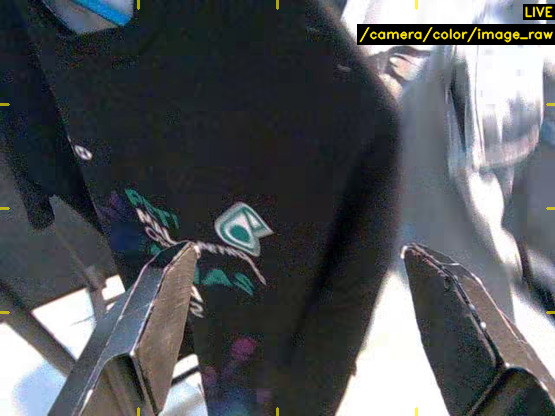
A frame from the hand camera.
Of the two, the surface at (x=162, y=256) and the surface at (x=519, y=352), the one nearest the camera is the surface at (x=519, y=352).
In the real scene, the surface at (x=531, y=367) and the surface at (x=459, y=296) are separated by 0.7 inches, point to point.
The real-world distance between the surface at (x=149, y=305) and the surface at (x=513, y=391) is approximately 2.9 inches.
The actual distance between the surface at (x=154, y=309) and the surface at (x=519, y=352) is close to 2.9 inches.
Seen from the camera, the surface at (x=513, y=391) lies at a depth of 2.6 inches.
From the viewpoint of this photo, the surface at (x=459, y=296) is 3.1 inches away.
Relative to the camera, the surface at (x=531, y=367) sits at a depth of 2.5 inches.
